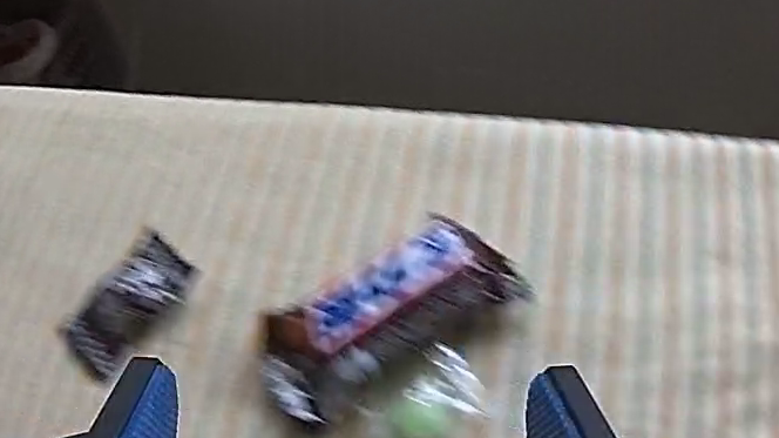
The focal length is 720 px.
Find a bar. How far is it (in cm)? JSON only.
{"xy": [398, 300], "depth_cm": 20.5}
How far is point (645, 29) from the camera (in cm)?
64.4
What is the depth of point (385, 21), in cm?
72.0
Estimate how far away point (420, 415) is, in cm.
20.0
